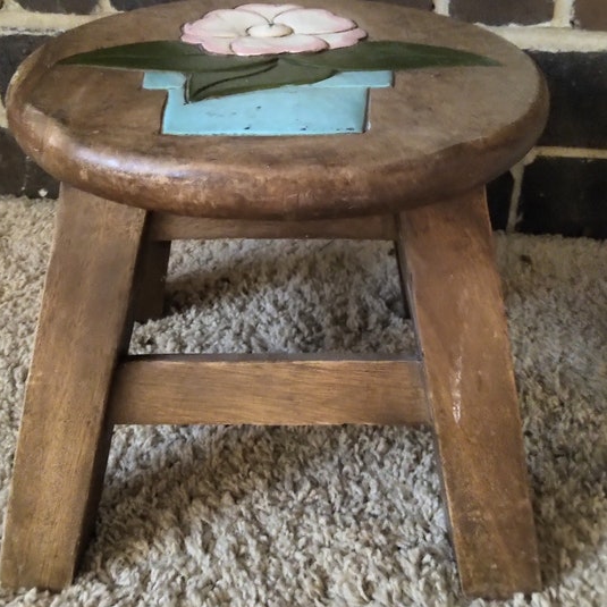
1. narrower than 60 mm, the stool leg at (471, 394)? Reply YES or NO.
YES
